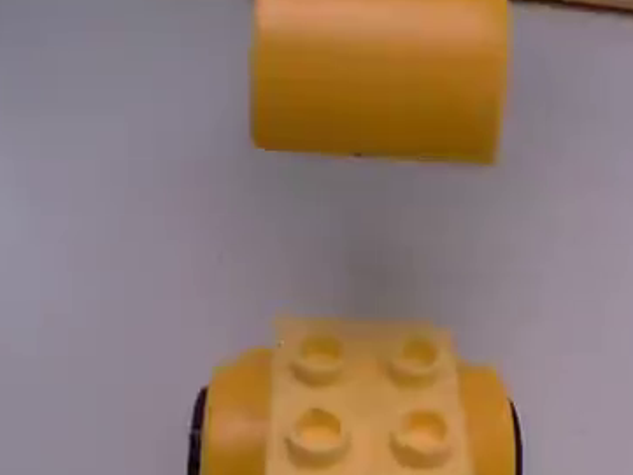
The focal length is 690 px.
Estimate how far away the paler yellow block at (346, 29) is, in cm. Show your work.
Real span ≈ 3.2 cm
Edge pixels: (254, 26), (505, 36)
Span in pixels = √((505 - 254)² + (36 - 26)²) = 251 px
Depth = focal length × real span / span in pixels = 690 × 3.2 / 251 = 8.8 cm
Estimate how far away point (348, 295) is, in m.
0.19
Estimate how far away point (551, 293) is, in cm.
20.5
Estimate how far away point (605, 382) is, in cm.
18.1
